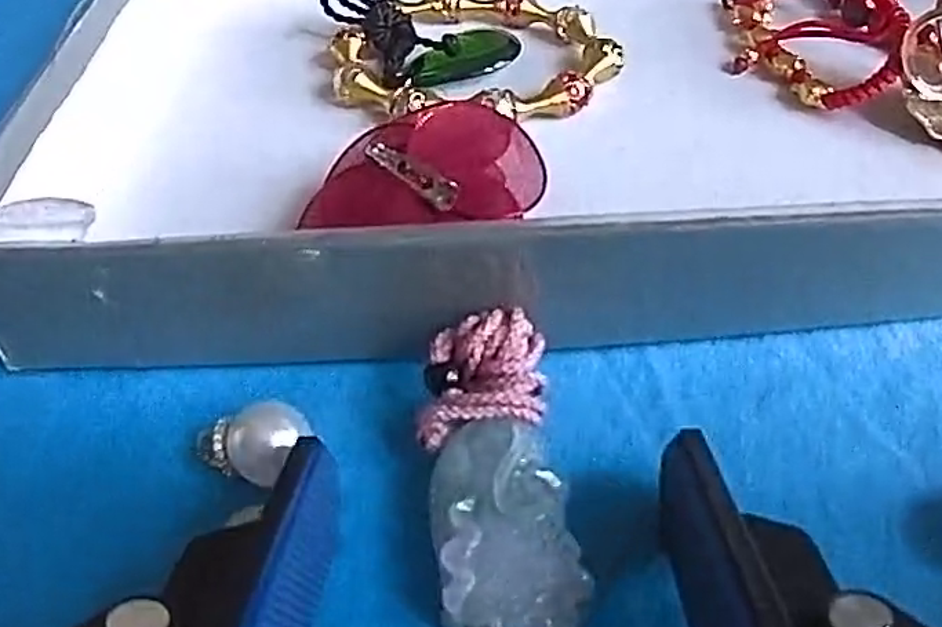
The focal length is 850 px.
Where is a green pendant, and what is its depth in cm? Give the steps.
Position in the image: (461, 55)
Endpoints: (409, 68), (519, 41)
Span in the image = √((519 - 409)² + (68 - 41)²) = 113 px
Physical span ≈ 2.9 cm
Depth = focal length · physical span / span in the image = 850 · 2.9 / 113 = 21.8 cm
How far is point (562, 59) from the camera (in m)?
0.215
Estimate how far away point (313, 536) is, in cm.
10.4
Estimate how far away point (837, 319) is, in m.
0.148
